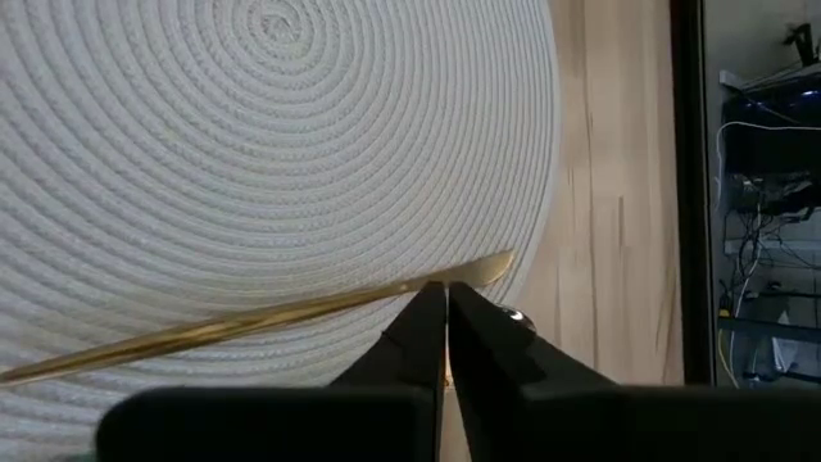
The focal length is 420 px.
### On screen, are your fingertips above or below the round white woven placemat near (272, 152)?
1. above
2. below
2.

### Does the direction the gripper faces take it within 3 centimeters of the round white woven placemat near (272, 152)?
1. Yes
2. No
2.

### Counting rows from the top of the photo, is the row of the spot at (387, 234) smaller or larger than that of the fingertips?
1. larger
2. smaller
2.

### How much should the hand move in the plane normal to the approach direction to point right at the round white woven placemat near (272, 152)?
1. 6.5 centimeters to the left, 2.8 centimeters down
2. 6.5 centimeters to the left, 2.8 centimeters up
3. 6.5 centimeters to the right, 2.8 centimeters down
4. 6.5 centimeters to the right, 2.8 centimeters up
2.

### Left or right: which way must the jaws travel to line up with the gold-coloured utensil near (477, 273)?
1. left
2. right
2.

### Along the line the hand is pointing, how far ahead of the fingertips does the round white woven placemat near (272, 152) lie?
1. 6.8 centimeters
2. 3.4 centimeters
1.

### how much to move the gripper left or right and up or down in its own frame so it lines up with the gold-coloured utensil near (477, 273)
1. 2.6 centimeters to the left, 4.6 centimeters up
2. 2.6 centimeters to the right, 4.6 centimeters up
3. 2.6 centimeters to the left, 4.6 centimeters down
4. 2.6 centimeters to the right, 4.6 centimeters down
4.

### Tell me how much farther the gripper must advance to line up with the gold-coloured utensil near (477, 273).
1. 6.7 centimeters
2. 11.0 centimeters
2.

